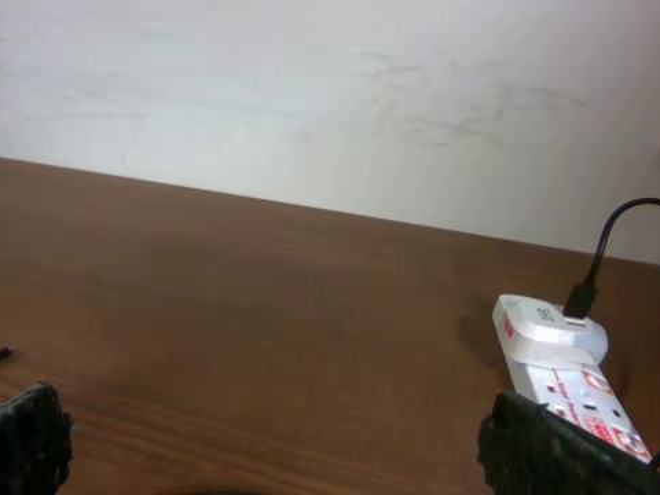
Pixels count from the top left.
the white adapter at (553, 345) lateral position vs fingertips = Right 7.9 inches.
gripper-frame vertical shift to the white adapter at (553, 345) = Down 5.2 inches.
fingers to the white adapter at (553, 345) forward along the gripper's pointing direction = 7.7 inches.
